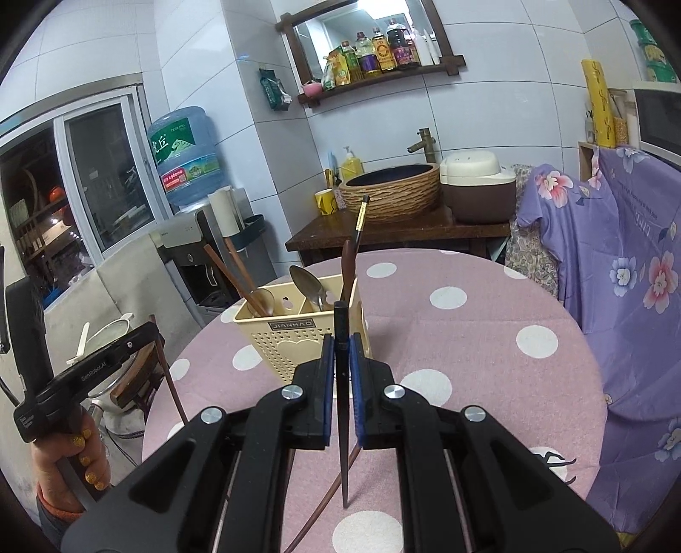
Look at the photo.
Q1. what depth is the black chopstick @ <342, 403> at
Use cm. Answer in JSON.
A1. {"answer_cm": 12.2}

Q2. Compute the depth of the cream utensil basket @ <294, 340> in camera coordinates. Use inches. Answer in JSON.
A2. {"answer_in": 11.0}

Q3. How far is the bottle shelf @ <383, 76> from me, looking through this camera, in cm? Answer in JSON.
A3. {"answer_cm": 83.1}

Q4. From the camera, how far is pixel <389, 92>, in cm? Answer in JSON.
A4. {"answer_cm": 93.4}

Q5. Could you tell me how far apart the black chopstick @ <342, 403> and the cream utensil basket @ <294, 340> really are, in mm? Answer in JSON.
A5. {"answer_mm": 167}

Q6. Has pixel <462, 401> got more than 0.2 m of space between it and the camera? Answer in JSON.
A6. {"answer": true}

